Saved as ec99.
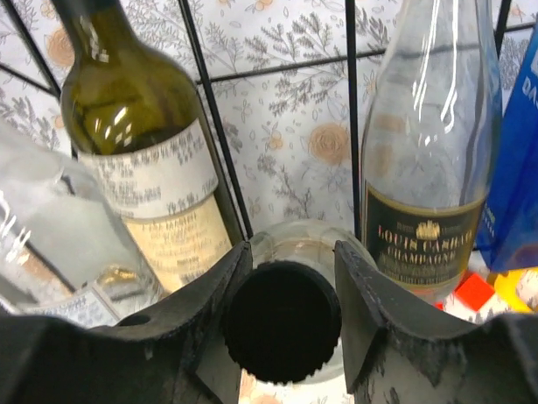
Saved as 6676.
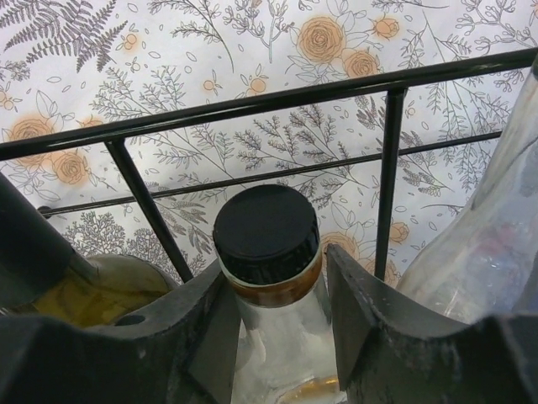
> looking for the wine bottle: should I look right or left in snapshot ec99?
left
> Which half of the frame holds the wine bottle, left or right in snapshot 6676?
left
